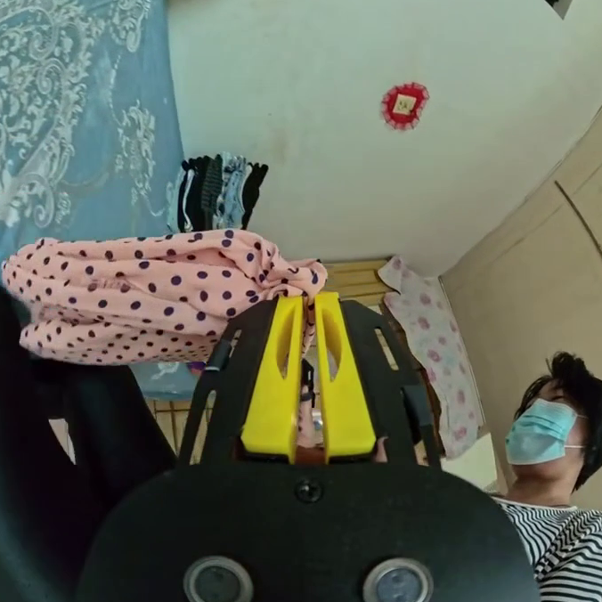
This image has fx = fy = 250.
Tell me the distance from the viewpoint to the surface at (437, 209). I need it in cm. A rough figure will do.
About 218 cm.
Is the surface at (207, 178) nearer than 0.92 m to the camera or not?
no
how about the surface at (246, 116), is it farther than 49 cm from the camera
yes
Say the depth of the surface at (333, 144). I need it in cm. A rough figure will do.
It's about 144 cm away.
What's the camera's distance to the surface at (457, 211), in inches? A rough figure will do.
The depth is 88 in.
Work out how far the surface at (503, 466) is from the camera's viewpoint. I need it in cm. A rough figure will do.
About 205 cm from the camera.
